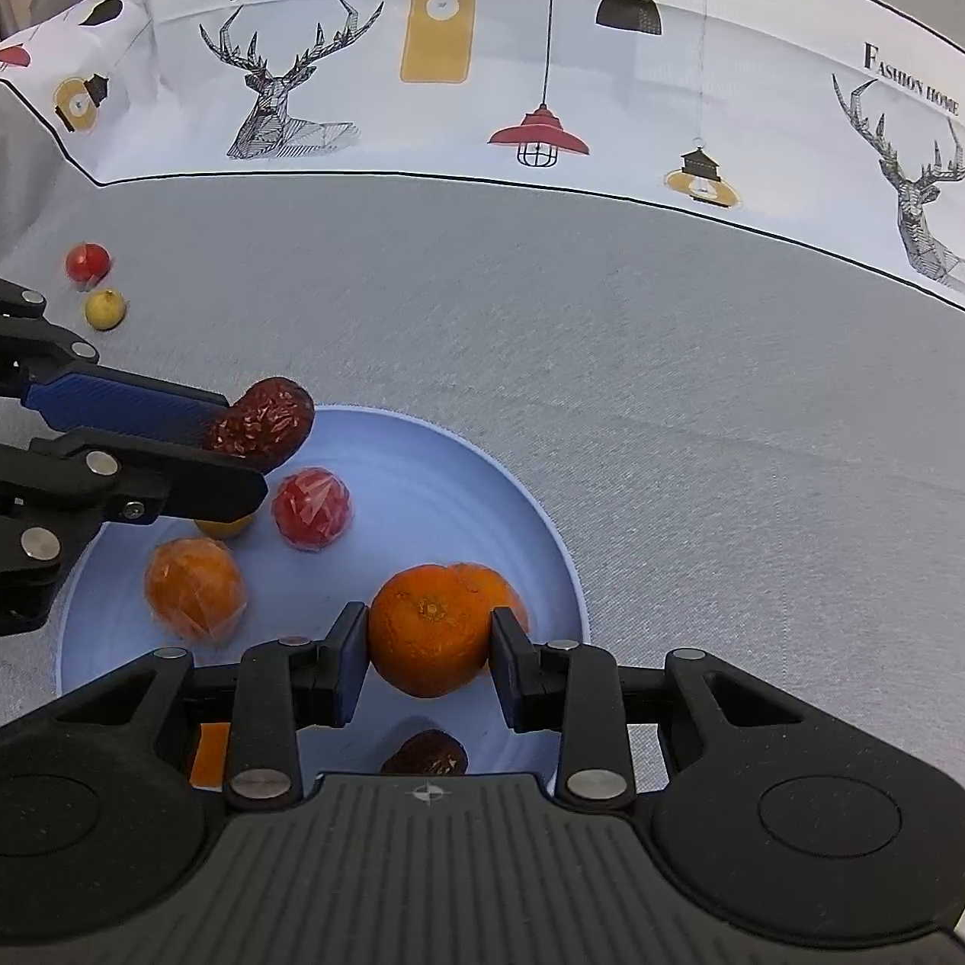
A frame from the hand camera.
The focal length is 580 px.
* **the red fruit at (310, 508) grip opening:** 3.1 centimetres
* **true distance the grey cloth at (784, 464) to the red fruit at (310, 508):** 22.6 centimetres
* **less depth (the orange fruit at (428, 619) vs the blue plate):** The orange fruit
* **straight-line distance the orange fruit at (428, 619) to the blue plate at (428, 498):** 10.2 centimetres
